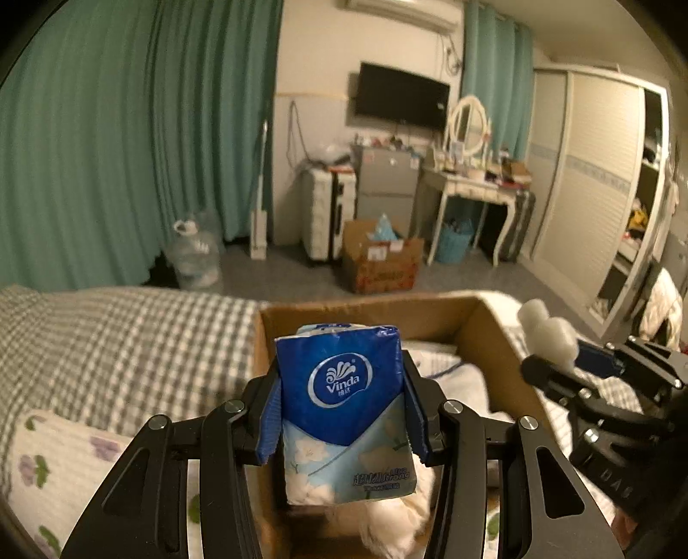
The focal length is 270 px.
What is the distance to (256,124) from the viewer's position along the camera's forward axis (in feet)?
5.113

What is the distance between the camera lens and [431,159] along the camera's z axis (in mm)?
1741

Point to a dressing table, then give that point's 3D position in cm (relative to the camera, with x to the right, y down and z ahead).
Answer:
[473,188], at (93.4, -70.8, 162.0)

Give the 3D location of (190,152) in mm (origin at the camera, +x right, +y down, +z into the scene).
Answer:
(-1099, -990, 1508)

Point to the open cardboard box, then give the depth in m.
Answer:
(480, 320), 0.237 m

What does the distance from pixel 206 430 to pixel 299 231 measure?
6.624 ft

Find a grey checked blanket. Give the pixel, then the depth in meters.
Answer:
(129, 335), 0.263 meters

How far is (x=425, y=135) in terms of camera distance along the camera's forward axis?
5.704 feet

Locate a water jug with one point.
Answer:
(193, 259)

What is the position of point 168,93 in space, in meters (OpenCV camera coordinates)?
(-1.205, -1.358, 1.162)

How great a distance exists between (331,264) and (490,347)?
1.626 metres

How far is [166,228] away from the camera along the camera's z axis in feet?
5.506

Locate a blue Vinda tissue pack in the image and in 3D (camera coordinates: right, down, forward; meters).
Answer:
[344,413], at (0.001, 0.044, 0.087)

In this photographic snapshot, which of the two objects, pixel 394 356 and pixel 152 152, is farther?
pixel 152 152

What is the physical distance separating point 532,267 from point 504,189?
85.4cm

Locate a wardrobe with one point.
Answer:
(602, 202)

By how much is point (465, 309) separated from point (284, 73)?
1.918m

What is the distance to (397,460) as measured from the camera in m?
0.079

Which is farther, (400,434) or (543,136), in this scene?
(543,136)

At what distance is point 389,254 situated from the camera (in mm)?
1414

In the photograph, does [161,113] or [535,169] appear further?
[535,169]

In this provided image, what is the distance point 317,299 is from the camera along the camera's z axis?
151.6 cm

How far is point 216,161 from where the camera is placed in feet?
5.273
